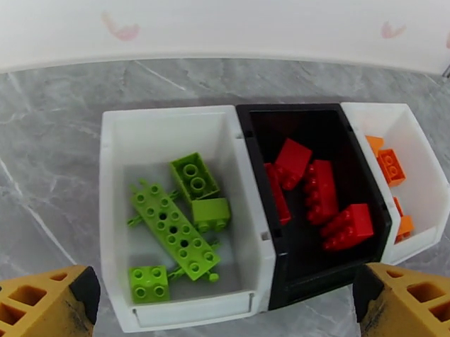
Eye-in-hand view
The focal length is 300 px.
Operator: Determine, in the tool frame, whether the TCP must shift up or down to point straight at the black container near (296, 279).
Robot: down
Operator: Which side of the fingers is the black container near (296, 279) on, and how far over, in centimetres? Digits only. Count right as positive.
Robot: 5.6
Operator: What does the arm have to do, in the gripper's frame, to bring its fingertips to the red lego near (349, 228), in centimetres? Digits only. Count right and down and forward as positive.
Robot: [10.8, 9.8, 12.0]
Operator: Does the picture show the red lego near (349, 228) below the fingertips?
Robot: no
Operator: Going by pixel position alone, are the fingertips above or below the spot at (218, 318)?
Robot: above
